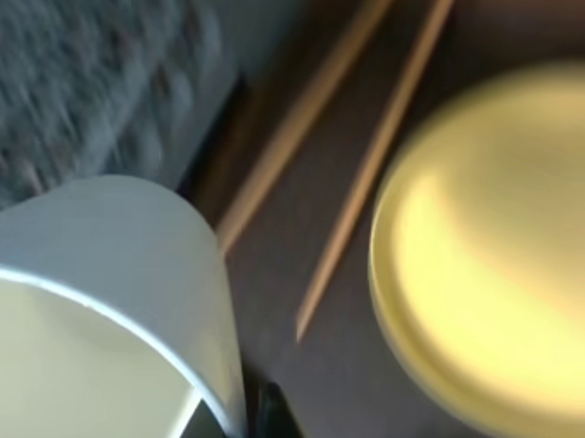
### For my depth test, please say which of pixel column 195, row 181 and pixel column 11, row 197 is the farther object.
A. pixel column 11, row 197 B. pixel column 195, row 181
A

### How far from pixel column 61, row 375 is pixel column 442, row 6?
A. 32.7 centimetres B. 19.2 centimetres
A

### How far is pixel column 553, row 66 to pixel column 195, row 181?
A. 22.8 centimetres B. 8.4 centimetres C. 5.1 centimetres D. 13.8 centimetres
A

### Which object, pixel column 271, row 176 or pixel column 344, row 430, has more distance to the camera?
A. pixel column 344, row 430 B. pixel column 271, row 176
B

